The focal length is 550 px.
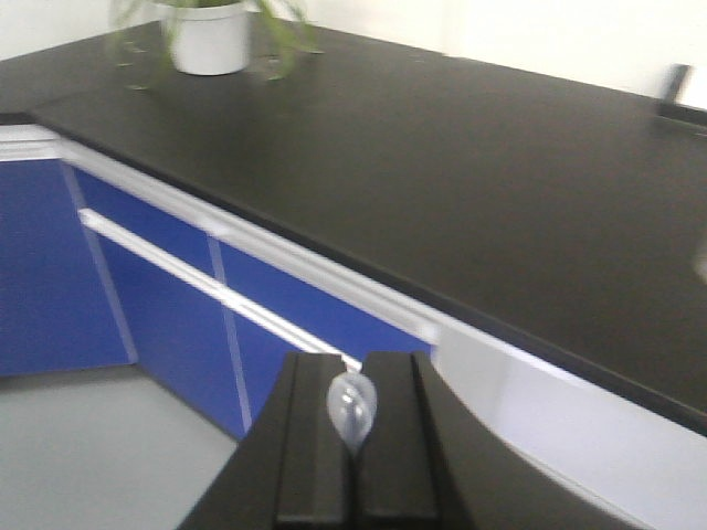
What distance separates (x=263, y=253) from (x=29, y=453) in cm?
88.6

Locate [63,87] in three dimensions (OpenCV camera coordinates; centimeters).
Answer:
(-53.0, -29.4, 100.2)

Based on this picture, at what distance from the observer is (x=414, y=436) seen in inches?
3.65

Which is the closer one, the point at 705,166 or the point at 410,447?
the point at 410,447

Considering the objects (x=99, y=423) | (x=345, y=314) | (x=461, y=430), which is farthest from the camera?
(x=99, y=423)

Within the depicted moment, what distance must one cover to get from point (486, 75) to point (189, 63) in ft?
1.877

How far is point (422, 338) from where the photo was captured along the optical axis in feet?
2.032

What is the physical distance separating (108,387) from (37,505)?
0.308 m

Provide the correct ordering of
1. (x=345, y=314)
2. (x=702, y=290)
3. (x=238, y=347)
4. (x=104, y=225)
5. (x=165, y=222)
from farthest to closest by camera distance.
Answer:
1. (x=104, y=225)
2. (x=238, y=347)
3. (x=165, y=222)
4. (x=345, y=314)
5. (x=702, y=290)

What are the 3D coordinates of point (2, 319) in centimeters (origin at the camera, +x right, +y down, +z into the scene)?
(-76.4, 15.6, 119.4)

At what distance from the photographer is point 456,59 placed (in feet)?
3.762

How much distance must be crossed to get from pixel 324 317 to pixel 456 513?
0.668 meters

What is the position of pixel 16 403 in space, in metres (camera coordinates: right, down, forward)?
(-0.813, 0.375, 1.319)

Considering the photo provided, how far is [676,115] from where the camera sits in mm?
912

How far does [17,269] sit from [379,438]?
4.066ft

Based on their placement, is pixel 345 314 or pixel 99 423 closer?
pixel 345 314

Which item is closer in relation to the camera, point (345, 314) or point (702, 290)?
point (702, 290)

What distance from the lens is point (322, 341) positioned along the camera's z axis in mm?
772

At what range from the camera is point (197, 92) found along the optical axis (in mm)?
985

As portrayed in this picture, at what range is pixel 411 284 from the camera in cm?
56.3

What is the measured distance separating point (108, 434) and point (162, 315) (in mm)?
387

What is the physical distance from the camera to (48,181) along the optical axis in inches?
39.61

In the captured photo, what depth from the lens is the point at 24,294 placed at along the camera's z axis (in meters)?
1.160
